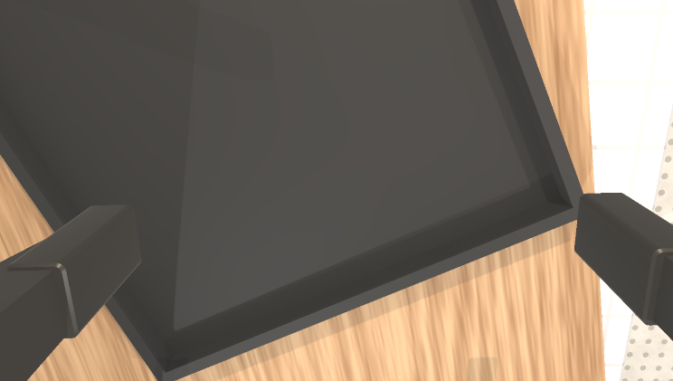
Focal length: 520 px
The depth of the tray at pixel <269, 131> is 0.20 m.
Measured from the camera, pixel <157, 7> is 0.19 m away.
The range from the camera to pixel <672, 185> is 0.91 m.
